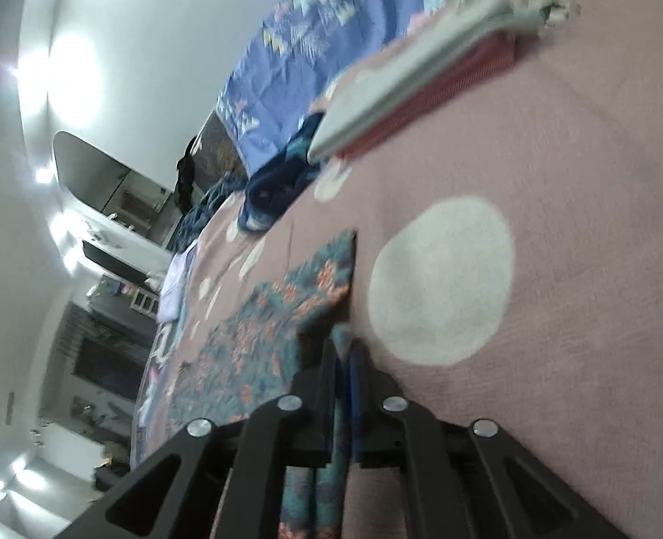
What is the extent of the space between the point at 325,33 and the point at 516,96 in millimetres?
890

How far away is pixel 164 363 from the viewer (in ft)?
2.638

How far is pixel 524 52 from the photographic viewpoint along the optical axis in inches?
4.64

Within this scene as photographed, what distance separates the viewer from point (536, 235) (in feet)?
0.271

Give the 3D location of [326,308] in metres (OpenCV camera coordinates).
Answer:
(-0.003, 0.022, 0.163)

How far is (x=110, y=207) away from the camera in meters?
3.108

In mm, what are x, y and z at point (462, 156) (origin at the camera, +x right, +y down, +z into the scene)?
(67, -59, 132)

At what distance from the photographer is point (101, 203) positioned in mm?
2966

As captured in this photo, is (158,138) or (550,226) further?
(158,138)

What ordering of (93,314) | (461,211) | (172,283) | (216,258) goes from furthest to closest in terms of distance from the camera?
(93,314), (172,283), (216,258), (461,211)

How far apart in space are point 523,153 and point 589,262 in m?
0.061

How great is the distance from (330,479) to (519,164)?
0.152 meters

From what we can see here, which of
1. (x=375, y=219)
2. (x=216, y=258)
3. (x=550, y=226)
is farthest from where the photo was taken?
(x=216, y=258)

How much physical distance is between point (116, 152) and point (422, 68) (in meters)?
2.372

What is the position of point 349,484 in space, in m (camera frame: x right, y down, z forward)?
(0.006, 0.086, 0.093)

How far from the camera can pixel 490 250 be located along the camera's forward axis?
0.097 meters

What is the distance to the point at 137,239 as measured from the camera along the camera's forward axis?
9.355ft

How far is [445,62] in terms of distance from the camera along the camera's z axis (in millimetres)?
152

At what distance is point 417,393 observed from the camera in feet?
0.310

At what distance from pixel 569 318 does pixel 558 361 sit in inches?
0.50

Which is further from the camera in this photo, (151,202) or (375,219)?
(151,202)

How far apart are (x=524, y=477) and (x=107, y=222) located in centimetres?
374.8
